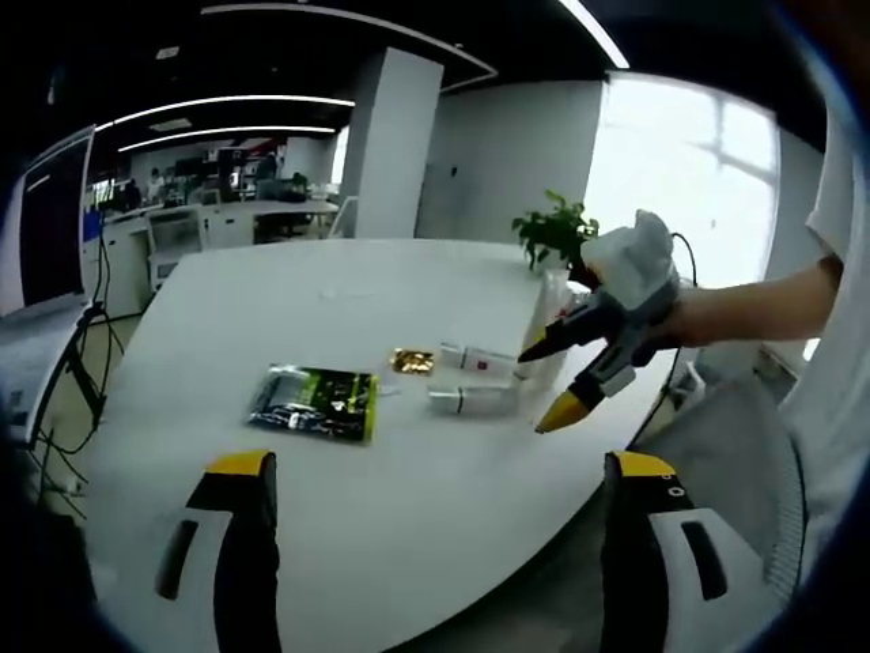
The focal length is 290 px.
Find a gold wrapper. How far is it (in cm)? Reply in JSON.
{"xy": [405, 361], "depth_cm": 43.9}
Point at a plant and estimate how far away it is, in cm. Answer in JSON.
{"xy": [560, 230], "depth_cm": 97.8}
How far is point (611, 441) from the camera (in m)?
0.332
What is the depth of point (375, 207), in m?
2.760
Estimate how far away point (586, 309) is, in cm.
26.9
